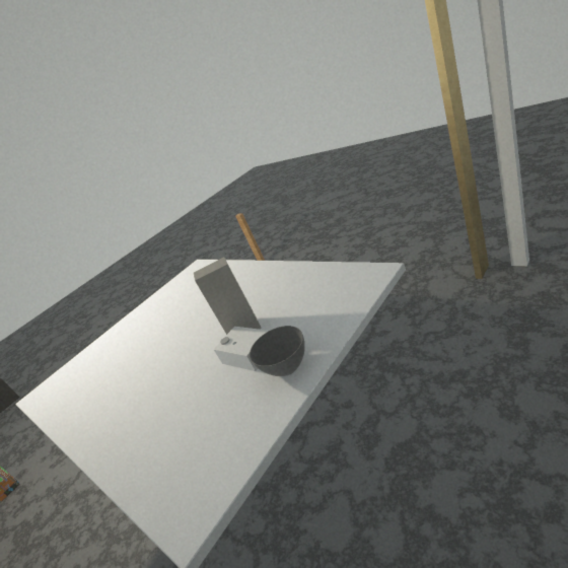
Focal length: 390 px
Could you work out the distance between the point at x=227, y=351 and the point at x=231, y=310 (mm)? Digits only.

144

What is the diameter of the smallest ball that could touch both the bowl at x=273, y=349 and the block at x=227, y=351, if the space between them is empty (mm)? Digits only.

20

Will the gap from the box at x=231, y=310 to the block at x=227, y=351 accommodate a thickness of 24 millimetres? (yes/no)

No

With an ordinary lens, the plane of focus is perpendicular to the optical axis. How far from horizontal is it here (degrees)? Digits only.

63

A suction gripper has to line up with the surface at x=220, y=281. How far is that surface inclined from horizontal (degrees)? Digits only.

90

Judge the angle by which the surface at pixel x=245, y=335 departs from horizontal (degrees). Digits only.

0

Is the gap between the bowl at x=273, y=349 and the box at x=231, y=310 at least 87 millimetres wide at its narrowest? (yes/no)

Yes

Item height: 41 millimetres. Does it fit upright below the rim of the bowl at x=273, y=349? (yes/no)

Yes

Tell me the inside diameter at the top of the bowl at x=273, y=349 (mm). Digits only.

148

